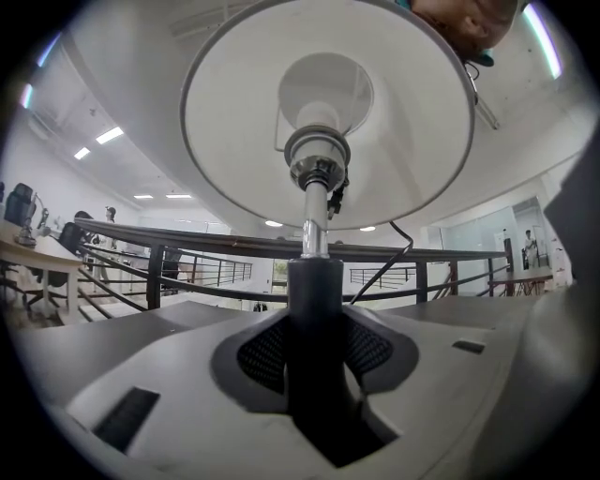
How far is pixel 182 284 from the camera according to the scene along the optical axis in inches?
20.90

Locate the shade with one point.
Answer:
(412,122)

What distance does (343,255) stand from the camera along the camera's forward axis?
0.592 m
